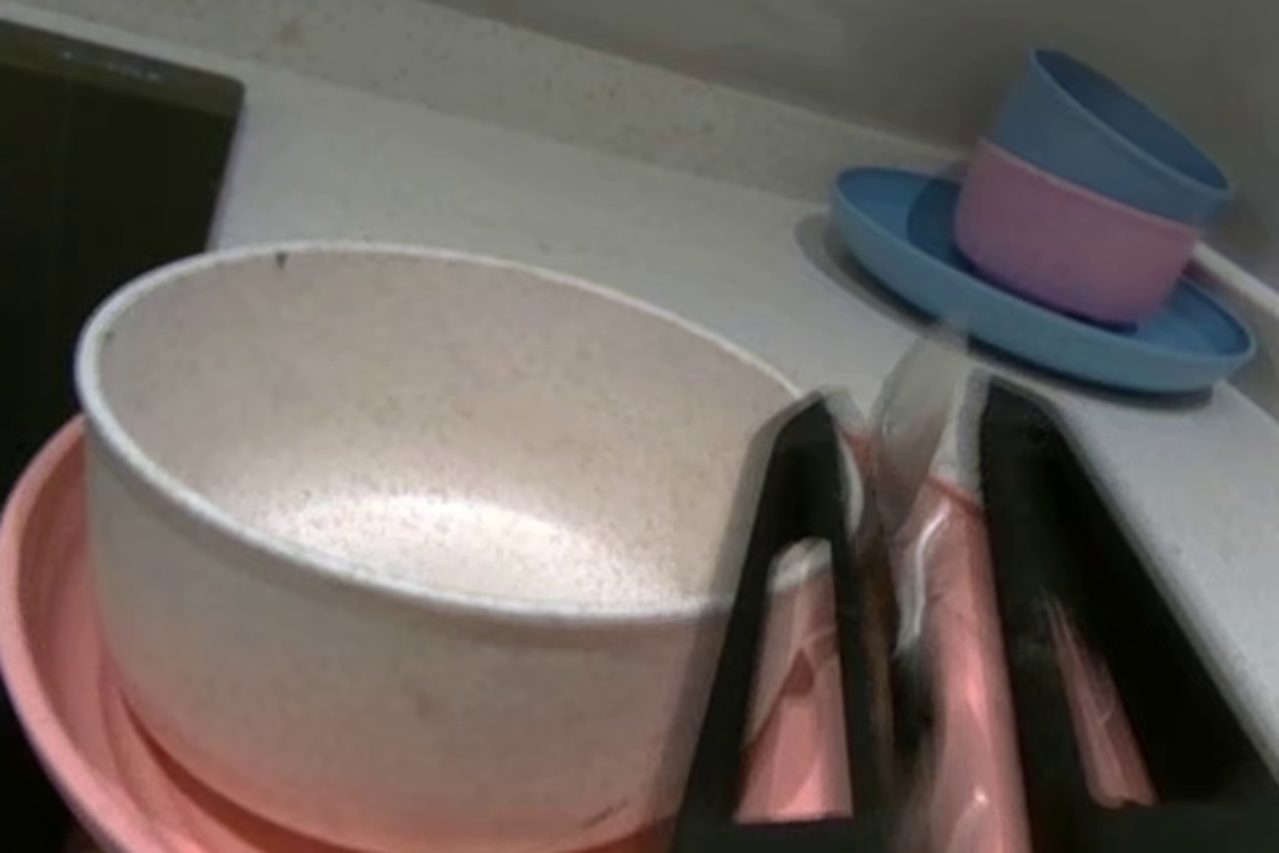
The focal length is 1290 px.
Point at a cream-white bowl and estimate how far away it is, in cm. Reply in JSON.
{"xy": [426, 438], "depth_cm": 23.5}
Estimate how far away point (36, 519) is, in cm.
18.3
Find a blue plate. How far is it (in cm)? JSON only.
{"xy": [935, 280], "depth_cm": 52.6}
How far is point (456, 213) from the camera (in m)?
0.462
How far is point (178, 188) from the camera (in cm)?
38.1
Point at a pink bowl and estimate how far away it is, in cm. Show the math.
Position in the image: (1065, 245)
Edge pixels: (960, 200), (1173, 288)
Span in the image = sqrt((1173 - 960)**2 + (288 - 200)**2) = 230 px
Physical span ~ 10.9 cm
Depth = focal length * physical span / span in the image = 1290 * 10.9 / 230 = 61.1 cm
